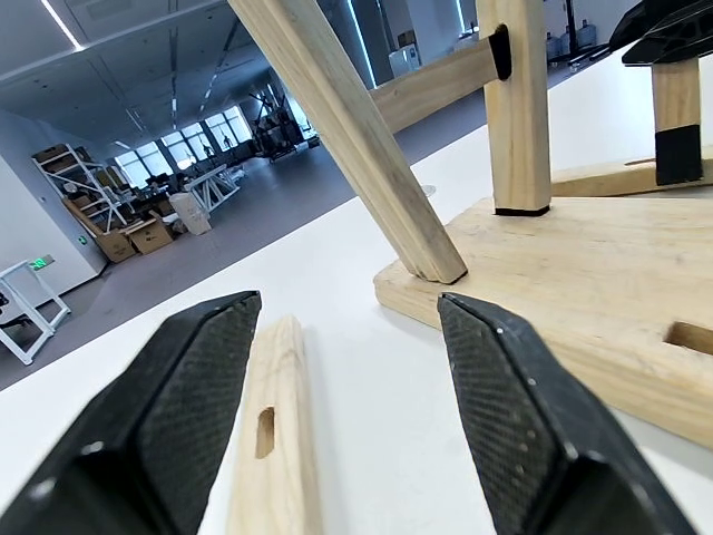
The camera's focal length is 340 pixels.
Input: Farther one, point 570,347 or point 352,167?
Output: point 352,167
Input: Which is closer to where the photo was taken from, point 449,81 or point 628,313?
Output: point 628,313
Input: Quick one: point 205,329 nearer the lens than point 683,162? True or false?
Output: True
Input: Not the pixel distance, the real one: how far is point 683,162 from point 324,22? (in inches) Digits only.
Output: 10.0
Input: How far into the scene is point 324,22, counting from the camera? (in inches) Digits only.
Output: 6.3
Input: How far is point 570,347 to point 205,329? (in inches) Digits only.
Output: 5.7
